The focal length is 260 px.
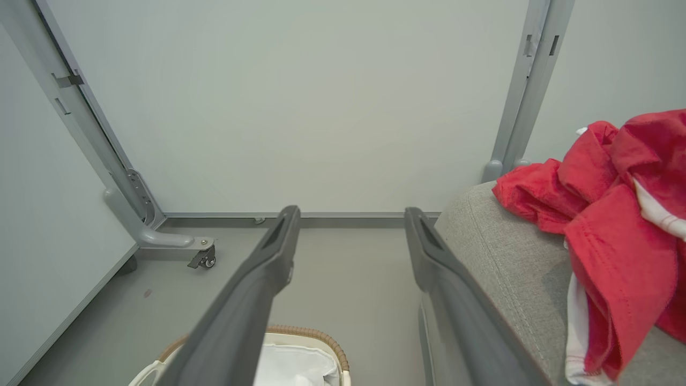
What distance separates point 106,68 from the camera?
580 mm

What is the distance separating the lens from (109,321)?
2.015ft

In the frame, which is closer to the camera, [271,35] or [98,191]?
[271,35]

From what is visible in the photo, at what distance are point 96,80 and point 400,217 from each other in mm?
837

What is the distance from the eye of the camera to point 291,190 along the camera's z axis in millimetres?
735

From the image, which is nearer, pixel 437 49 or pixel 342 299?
pixel 437 49

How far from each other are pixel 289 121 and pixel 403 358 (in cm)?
55.8

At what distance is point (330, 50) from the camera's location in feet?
1.737

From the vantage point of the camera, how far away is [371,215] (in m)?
0.761

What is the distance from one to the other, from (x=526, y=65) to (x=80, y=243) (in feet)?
3.353

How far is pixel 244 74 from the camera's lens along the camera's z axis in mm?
569

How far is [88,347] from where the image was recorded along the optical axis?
1.850 feet

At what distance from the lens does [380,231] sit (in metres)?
0.800

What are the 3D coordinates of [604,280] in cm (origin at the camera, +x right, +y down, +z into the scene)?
(17.6, 5.9, 16.8)

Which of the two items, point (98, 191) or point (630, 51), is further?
point (98, 191)

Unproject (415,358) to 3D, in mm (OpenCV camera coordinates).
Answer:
(141, 320, 501)

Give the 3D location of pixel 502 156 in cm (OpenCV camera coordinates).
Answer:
(38.6, -8.6, 62.3)

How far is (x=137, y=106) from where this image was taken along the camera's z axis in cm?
63.0

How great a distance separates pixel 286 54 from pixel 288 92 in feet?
0.251

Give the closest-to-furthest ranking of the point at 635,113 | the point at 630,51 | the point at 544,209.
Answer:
the point at 544,209, the point at 630,51, the point at 635,113

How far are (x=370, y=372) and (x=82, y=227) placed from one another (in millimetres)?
690

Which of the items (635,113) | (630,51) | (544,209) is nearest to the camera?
(544,209)

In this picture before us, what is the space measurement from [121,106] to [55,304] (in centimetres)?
46.2
